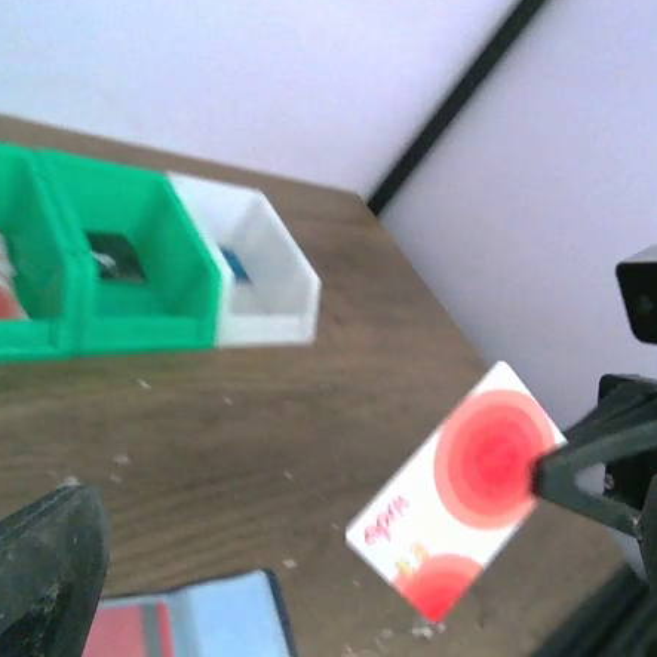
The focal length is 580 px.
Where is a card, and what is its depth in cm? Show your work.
Location: (459, 500)
Endpoints: (387, 581), (542, 410)
Span in the image = √((542 − 387)² + (581 − 410)²) = 231 px
True span ≈ 8.4 cm
Depth = focal length × true span / span in the image = 580 × 8.4 / 231 = 21.1 cm
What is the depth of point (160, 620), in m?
0.349
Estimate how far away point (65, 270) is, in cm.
41.4
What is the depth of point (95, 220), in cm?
55.4
